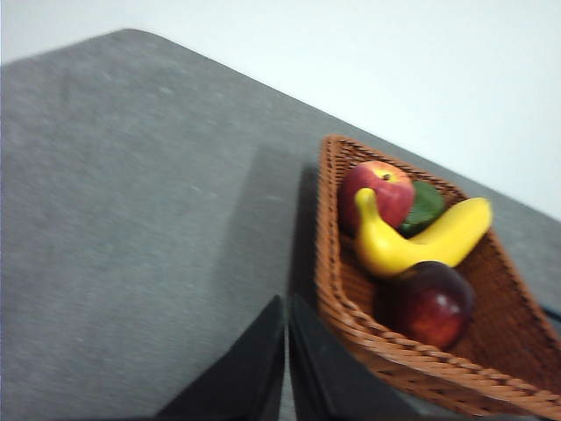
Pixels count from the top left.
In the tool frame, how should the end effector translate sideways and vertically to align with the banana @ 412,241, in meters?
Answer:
right 0.110 m, down 0.077 m
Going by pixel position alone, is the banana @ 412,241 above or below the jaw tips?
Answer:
above
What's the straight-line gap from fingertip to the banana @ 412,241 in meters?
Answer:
0.254 m
